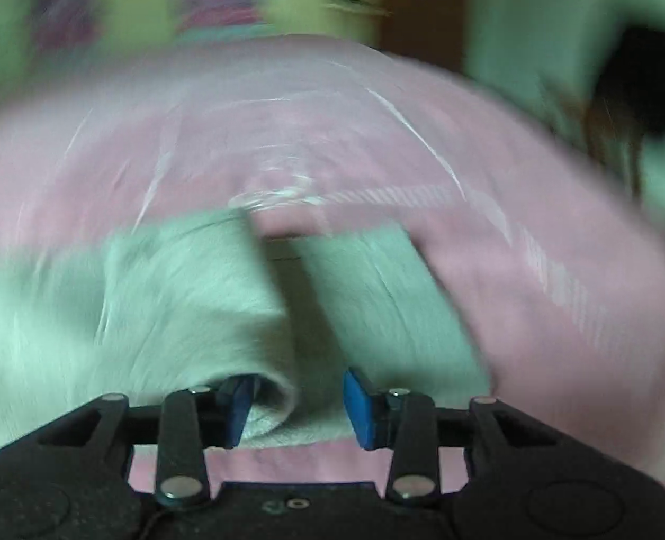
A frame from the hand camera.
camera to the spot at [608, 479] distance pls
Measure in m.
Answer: about 0.050m
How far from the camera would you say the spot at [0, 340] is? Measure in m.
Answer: about 0.201m
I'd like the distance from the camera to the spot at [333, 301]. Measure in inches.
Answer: about 9.4in
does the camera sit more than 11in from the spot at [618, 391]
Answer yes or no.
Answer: no
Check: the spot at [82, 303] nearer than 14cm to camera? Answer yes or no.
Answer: no
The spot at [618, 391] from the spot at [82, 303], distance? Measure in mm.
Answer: about 355mm
